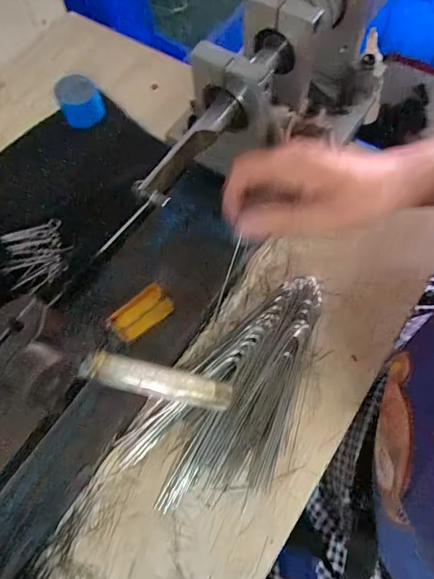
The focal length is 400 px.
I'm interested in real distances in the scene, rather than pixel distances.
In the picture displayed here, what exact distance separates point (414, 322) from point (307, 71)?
0.276 meters

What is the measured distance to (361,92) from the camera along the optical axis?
0.389 meters

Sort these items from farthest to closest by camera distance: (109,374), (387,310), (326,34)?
(387,310), (326,34), (109,374)

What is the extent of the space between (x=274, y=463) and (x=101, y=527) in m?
0.154

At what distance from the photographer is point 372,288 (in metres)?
0.399

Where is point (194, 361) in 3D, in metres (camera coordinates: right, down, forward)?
(-0.022, 0.069, 0.383)

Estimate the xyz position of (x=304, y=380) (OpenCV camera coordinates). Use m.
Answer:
(0.081, 0.084, 0.371)

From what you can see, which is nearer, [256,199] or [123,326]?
[256,199]

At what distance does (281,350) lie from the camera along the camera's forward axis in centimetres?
35.8

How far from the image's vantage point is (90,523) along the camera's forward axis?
13.23 inches

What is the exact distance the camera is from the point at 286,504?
0.334 m

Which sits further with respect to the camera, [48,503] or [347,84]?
[347,84]

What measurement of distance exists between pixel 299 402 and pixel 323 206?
18.9 cm

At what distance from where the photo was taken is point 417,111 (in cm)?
79.2

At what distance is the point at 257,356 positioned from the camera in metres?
0.357

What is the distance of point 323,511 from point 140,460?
178 mm

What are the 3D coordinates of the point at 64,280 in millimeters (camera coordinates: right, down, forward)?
(-152, -9, 401)

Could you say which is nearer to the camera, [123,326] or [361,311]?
[123,326]

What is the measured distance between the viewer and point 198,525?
33.0 centimetres

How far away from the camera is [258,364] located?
356mm

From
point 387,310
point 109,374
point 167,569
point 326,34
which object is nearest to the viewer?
point 109,374

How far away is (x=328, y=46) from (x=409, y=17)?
0.506 meters

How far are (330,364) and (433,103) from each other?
66.9 centimetres
